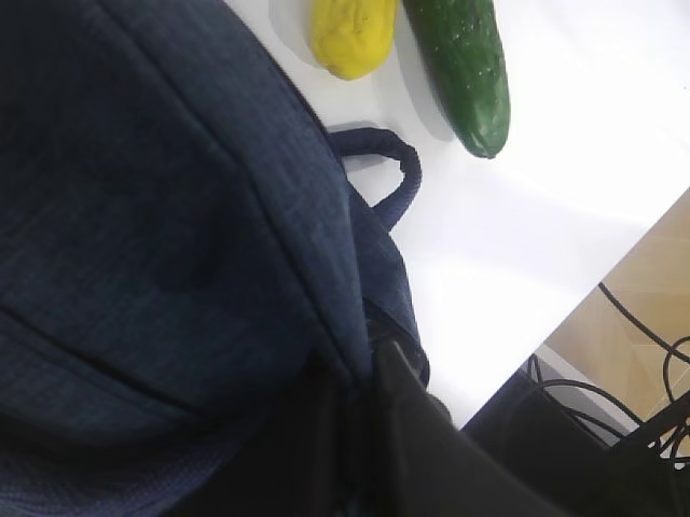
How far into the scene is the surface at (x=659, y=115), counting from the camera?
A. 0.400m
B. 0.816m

A

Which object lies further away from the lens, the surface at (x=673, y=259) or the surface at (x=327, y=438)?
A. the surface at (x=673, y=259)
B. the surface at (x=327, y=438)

A

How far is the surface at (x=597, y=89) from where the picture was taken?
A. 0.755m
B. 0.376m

B

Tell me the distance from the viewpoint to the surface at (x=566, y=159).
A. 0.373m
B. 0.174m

A

